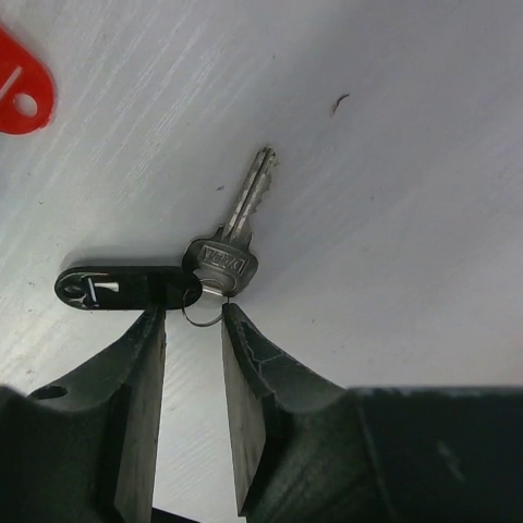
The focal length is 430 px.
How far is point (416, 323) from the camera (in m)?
0.164
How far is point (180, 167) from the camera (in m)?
0.123
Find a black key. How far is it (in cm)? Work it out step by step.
Position in the image: (84, 288)
Opposite edges: (55, 288), (202, 288)
Apparent size = 202 − 55 = 147 px
Physical size ≈ 4.9 cm
Distance = focal length × physical size ÷ apparent size = 430 × 4.9 ÷ 147 = 14.3 cm
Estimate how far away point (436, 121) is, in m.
0.119
